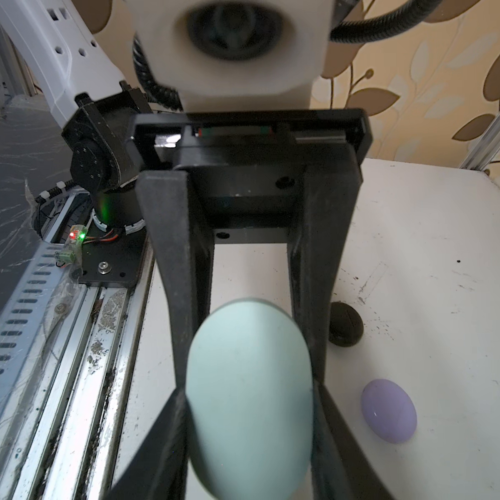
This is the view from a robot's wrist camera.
Moving sideways, through which edge could the black case seen at (344, 329) leave the frame only after the longer trip: left or right?
Options: left | right
left

Say someone nudges the lavender case seen at (389, 411) straight toward the middle of the picture. Would it slide right or left?
Options: left | right
left

